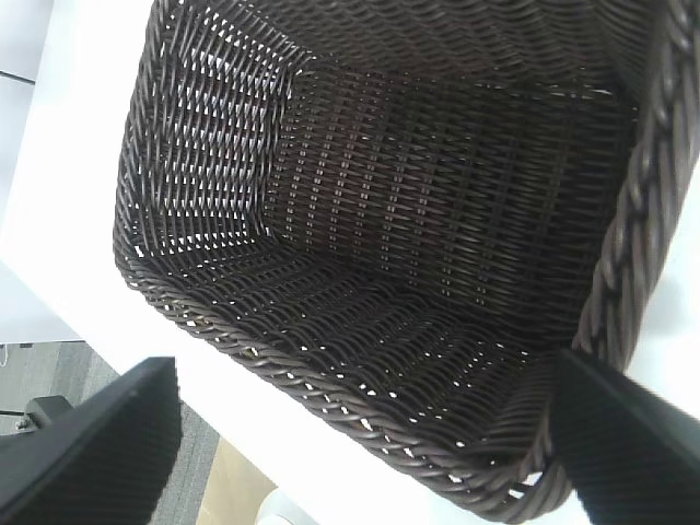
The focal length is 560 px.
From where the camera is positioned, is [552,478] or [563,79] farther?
[563,79]

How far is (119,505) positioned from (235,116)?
0.300 meters

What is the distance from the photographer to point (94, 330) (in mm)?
567

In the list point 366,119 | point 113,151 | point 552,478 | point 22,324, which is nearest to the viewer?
point 552,478

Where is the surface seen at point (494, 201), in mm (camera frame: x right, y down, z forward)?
(74, -26, 292)

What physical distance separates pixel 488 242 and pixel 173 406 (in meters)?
0.208

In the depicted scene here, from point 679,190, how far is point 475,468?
102mm

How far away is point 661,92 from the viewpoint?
15.1 cm

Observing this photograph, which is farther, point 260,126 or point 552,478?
point 260,126

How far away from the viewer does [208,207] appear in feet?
1.199

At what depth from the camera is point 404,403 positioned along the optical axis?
21.8 centimetres

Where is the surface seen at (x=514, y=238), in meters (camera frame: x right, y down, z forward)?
(0.082, -0.006, 0.284)

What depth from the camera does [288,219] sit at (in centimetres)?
37.6

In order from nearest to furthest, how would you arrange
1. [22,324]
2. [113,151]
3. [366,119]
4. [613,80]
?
1. [613,80]
2. [366,119]
3. [113,151]
4. [22,324]

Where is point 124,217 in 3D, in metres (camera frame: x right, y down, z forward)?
(-0.134, -0.020, 0.331)

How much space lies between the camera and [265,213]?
38.9 cm

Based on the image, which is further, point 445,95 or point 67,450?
point 445,95

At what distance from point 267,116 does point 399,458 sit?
25.5 cm

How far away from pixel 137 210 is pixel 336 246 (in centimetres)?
12.0

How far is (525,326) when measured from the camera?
27.7 centimetres

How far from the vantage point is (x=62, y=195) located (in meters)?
0.623

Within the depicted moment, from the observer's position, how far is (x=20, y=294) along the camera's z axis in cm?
77.3

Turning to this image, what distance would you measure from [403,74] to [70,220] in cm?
44.0
